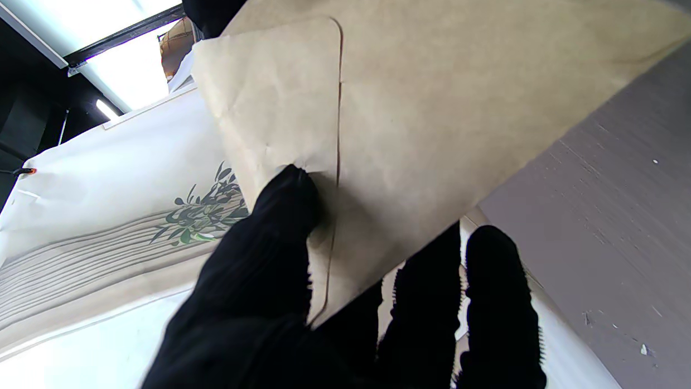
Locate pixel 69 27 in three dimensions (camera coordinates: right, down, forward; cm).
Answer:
(-245.3, -148.2, 260.1)

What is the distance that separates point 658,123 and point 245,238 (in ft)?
0.953

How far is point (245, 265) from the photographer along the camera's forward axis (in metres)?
0.073

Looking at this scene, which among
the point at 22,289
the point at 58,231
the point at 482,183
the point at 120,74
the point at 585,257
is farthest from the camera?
the point at 120,74

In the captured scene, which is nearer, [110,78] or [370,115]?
[370,115]

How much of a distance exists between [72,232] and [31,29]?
3.101m

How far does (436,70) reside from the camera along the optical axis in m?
0.124

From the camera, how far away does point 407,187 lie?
4.69 inches

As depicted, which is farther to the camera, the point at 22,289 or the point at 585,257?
the point at 22,289

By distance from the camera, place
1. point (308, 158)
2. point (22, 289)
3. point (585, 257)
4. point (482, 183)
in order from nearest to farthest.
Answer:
1. point (482, 183)
2. point (308, 158)
3. point (585, 257)
4. point (22, 289)

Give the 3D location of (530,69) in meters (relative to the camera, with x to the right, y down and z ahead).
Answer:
(0.069, -0.047, 0.116)

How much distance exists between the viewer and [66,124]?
299.6 cm

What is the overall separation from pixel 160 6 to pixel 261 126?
3.434 meters

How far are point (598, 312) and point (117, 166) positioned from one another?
115.9 cm

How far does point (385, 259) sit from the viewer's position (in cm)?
11.7

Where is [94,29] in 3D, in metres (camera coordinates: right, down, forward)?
(-2.271, -1.488, 2.666)

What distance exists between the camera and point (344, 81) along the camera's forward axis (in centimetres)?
13.8

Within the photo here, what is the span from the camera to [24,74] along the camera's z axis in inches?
107.41

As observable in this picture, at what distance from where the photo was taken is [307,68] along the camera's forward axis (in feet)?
0.485

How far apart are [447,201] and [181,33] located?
328.5 centimetres

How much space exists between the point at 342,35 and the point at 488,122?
0.254 feet

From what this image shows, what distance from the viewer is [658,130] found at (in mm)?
221

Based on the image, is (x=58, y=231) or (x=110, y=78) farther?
(x=110, y=78)
